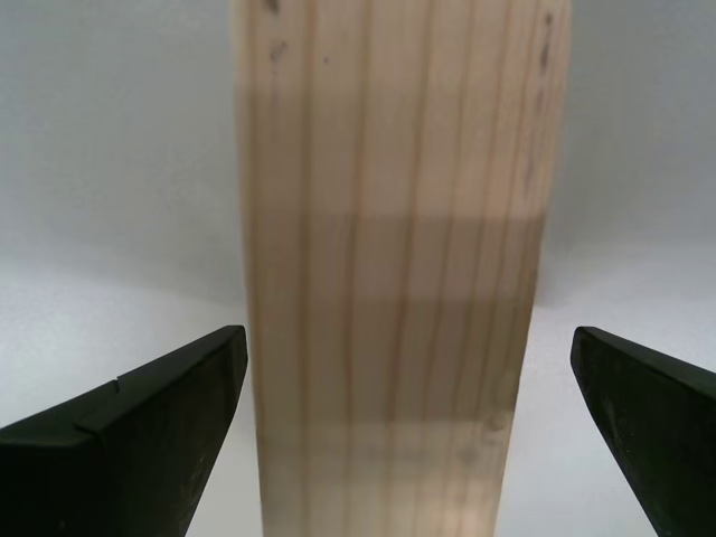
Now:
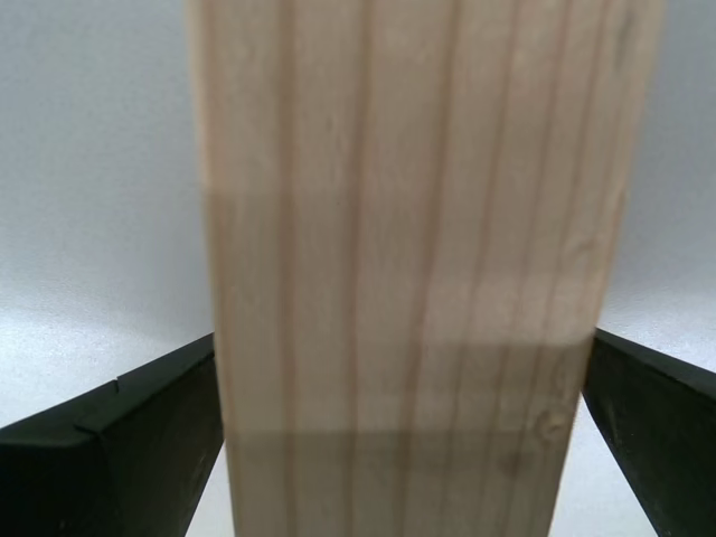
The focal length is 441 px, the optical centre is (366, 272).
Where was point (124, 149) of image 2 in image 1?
[154, 189]
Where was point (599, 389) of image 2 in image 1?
on the gripper
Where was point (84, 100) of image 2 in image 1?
[121, 148]
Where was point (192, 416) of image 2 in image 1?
on the gripper
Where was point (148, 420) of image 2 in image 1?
on the gripper
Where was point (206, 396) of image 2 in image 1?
on the gripper
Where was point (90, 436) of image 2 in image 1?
on the gripper
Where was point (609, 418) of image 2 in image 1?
on the gripper
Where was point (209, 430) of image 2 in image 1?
on the gripper
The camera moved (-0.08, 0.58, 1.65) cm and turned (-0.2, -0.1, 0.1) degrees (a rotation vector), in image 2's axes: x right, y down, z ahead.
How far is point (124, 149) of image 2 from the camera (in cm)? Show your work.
Match in image 1: (154, 189)
Lens distortion: small
Without the rotation = (154, 189) rotated by (0.2, 0.1, -0.1) degrees = (155, 188)
Disparity in y = 188 - 149 = 39 px
Pixels from centre = 188 - 272 = -84 px
Depth = (focal length * move down - pixels from centre * move ahead) / disparity = (441 * 0.58 - (-84) * 1.65) / 39 = (255.78 - (-138.6)) / 39 = 394.38 / 39 = 10.1 cm
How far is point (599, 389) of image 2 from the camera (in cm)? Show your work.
Match in image 1: it moves with the camera, so can't triangulate
Depth by eye: about 9.4 cm
